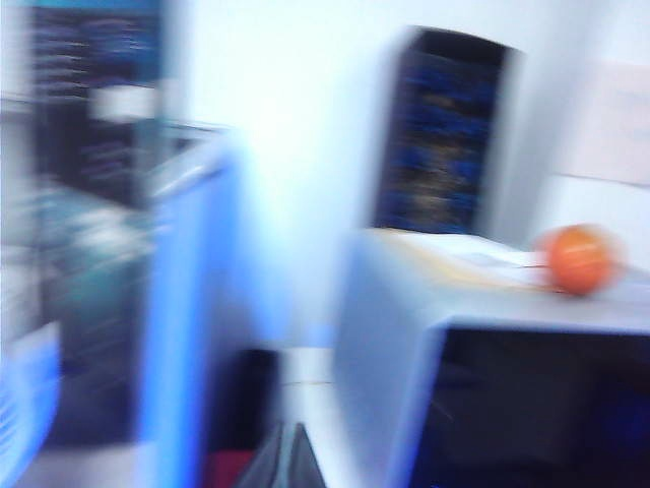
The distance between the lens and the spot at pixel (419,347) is 0.401 meters.
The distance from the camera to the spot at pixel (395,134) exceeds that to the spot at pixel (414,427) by 0.476 meters.
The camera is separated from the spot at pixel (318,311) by 1.077 meters.
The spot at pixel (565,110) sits 0.848 meters from the camera.
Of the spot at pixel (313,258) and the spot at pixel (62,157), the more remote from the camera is the spot at pixel (313,258).
